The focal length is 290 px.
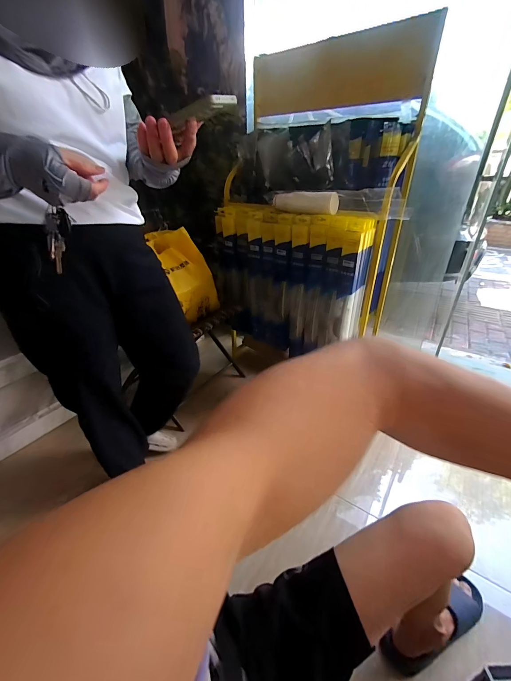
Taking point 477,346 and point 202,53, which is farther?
point 477,346

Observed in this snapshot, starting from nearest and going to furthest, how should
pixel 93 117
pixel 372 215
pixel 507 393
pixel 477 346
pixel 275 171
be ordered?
pixel 507 393 < pixel 93 117 < pixel 372 215 < pixel 275 171 < pixel 477 346

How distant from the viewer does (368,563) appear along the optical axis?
17.42 inches

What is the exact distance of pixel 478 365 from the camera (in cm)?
172.6

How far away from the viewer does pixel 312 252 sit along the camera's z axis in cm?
101.2

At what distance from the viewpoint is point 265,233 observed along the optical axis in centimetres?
107.1

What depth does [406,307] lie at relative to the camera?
241.5cm

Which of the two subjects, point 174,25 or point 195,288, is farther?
point 174,25

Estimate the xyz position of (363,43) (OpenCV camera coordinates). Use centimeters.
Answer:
(35.5, -97.9, 97.1)

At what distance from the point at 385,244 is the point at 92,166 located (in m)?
1.04

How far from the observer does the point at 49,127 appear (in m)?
0.47

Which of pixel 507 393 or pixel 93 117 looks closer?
pixel 507 393

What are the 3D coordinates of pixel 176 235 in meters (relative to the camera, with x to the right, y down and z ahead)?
(-0.306, -0.408, 1.140)

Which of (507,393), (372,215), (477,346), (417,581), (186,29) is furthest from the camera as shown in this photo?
(477,346)

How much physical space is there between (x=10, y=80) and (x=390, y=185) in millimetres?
898

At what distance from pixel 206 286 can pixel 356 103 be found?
2.854 feet

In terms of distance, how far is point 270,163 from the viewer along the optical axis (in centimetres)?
108.2

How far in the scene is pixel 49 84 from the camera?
17.55 inches

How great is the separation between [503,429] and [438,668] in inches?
31.72

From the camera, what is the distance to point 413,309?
239.8 centimetres

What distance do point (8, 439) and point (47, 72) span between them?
1159 mm

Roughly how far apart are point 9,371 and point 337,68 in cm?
175.3

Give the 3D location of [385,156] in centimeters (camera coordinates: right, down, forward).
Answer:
(41.1, -58.1, 93.0)
